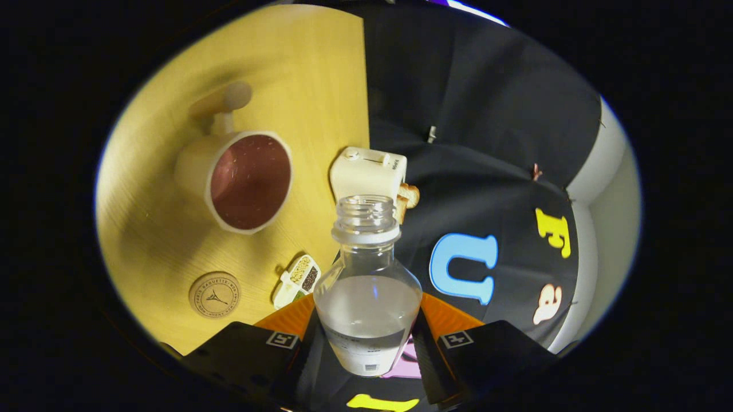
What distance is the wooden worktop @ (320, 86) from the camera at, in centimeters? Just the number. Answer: 26.4
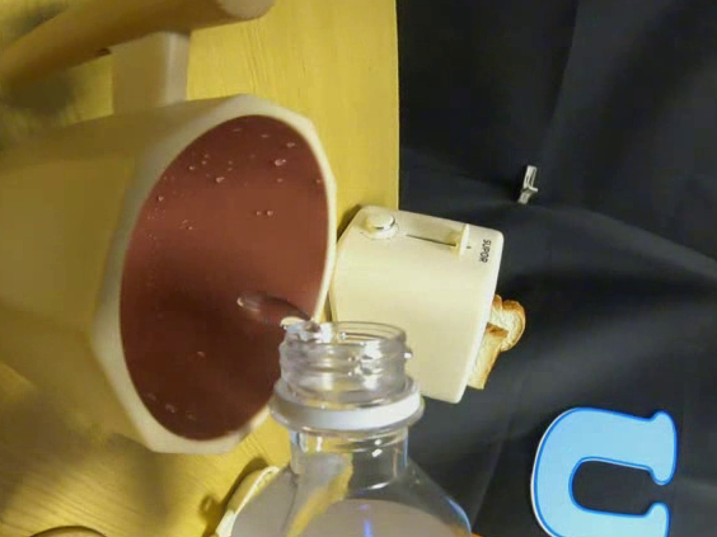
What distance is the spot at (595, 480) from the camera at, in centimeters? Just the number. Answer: 51.2
